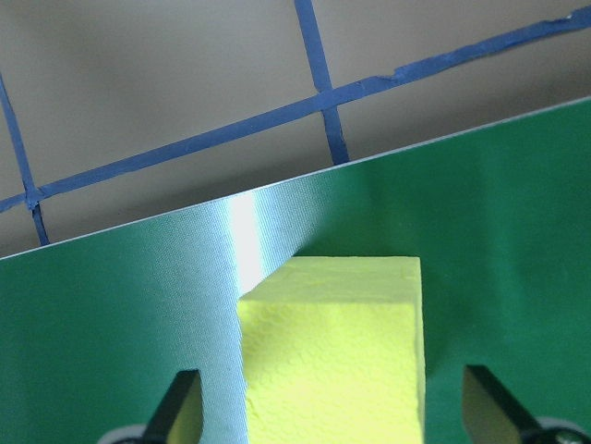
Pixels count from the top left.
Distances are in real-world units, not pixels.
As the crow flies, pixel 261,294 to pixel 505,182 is 0.108m.
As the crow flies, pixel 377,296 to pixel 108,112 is 0.251m.
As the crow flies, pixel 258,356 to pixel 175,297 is 0.097m.
